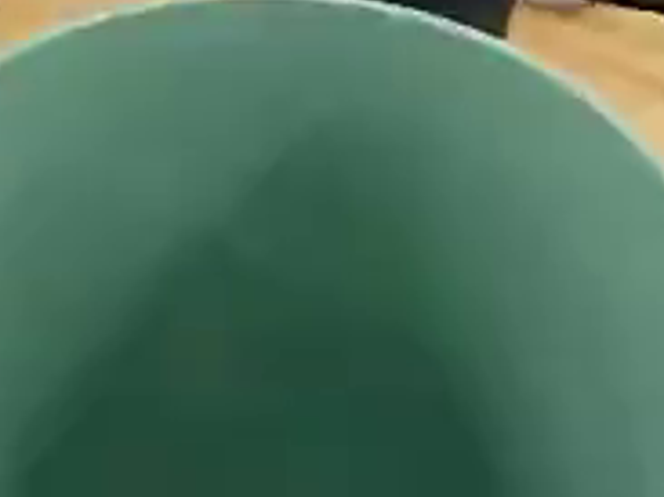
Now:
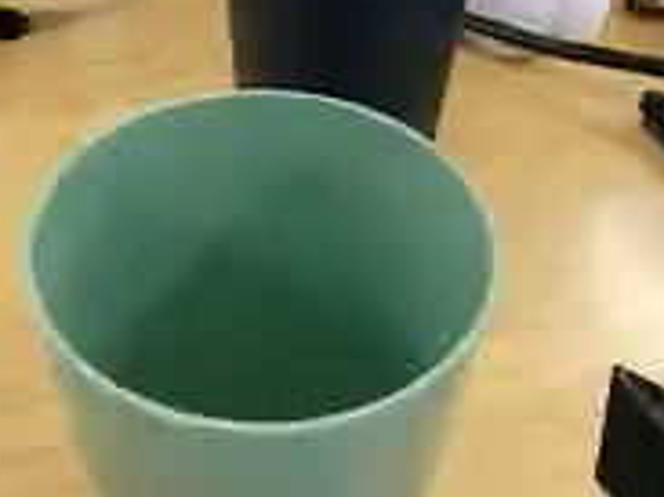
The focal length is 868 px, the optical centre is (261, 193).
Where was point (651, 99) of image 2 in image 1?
out of view
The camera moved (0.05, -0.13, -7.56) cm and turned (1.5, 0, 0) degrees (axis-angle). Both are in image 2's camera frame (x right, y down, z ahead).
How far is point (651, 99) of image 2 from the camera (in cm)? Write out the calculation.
In image 1: out of view, so can't triangulate
Depth ≈ 45.4 cm
